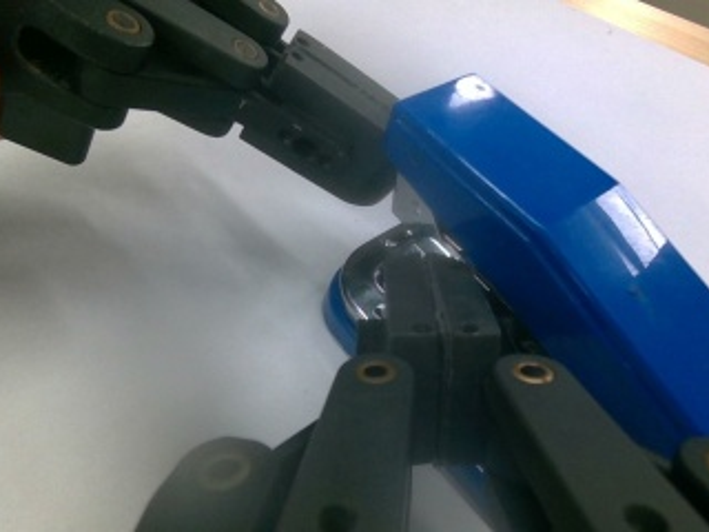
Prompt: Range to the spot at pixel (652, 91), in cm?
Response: 20.6 cm

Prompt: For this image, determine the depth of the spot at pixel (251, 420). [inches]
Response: 4.5 in

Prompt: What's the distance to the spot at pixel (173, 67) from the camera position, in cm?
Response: 8.7 cm

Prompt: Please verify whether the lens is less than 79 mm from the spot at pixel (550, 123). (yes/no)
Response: no

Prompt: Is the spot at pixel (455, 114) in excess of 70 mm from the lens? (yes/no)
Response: yes

